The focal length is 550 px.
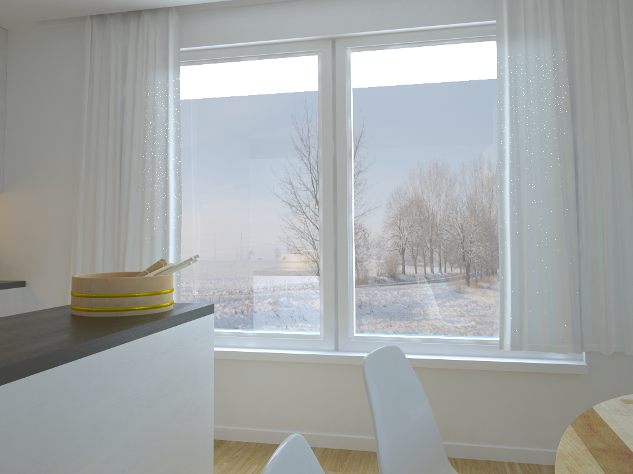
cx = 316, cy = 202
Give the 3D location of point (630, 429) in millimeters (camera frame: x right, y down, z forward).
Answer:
(806, 584, 1406)

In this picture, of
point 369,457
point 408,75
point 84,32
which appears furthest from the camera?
point 84,32

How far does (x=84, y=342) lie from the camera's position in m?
1.47

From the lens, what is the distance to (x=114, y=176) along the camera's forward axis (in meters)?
3.53

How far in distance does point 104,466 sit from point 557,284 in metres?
2.31

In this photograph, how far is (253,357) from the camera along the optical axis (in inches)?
129

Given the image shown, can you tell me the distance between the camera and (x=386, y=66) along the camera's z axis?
3.35 meters

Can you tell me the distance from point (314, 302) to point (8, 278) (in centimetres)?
212

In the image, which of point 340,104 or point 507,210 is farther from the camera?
point 340,104

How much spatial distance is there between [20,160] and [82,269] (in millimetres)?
920

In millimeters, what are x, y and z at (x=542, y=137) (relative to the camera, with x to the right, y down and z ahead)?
(1226, -354, 2969)

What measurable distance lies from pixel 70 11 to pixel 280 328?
8.03ft

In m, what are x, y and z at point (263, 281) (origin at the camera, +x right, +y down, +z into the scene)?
(-0.34, 0.49, 3.44)

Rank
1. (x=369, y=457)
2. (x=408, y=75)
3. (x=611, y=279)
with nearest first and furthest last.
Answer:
(x=611, y=279)
(x=369, y=457)
(x=408, y=75)

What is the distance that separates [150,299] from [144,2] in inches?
86.1

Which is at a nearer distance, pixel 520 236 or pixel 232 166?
pixel 520 236

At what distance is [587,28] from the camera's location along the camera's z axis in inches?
116

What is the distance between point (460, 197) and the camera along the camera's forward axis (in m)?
3.21

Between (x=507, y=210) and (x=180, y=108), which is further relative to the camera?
(x=180, y=108)

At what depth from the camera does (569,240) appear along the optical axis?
9.46 feet

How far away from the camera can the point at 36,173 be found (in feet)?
12.3

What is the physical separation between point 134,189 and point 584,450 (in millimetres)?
2897

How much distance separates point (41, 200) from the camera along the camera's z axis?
3.71m
